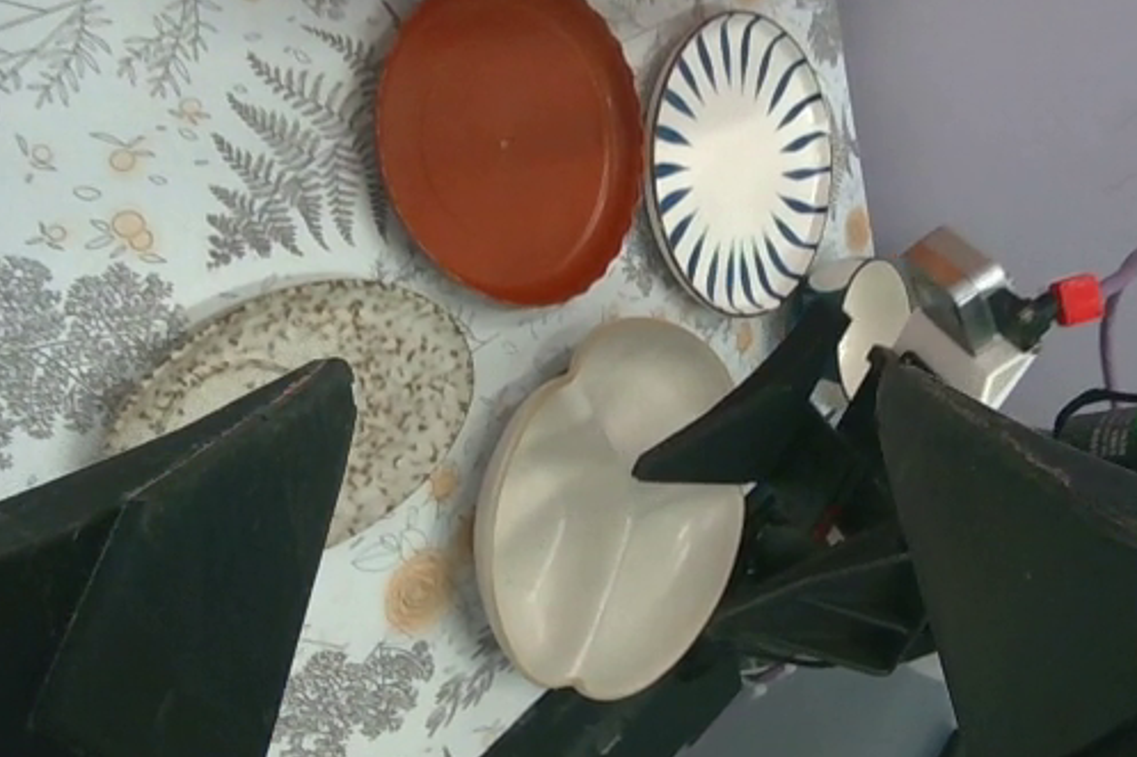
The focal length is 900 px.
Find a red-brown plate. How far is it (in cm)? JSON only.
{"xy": [511, 152], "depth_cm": 46.9}
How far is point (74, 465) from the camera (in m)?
0.328
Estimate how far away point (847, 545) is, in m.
0.346
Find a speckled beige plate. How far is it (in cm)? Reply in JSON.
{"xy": [408, 357], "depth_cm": 42.4}
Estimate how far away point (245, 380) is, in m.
0.368
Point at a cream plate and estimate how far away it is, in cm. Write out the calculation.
Pixel: (602, 566)
Endpoints: (562, 685), (666, 323)
Size in the image = √((666 − 562)² + (685 − 323)²) = 377 px
True size ≈ 20.1 cm
Depth = focal length × true size / size in the image = 900 × 20.1 / 377 = 48.0 cm
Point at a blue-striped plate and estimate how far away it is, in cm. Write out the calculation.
Pixel: (740, 181)
Endpoints: (740, 12), (740, 314)
Size in the image = 314 − 12 = 302 px
True size ≈ 20.1 cm
Depth = focal length × true size / size in the image = 900 × 20.1 / 302 = 59.9 cm
